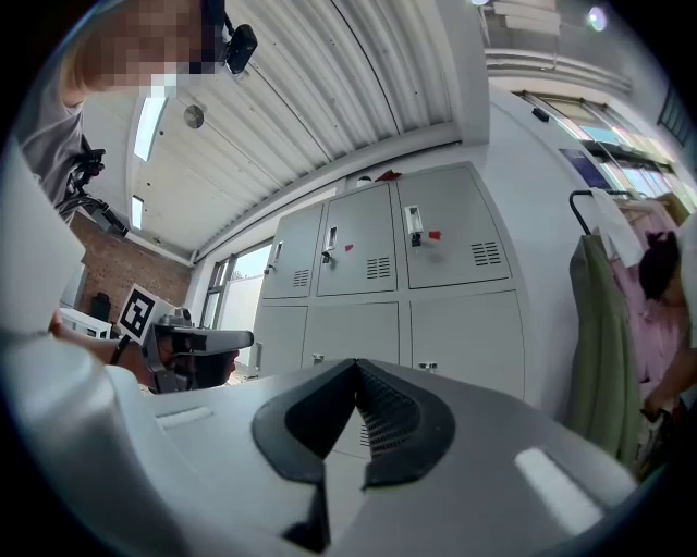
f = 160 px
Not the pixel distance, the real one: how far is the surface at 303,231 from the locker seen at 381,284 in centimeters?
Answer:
44 cm
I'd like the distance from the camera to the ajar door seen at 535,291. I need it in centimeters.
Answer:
I'd need a view that shows the ajar door, and this one doesn't.
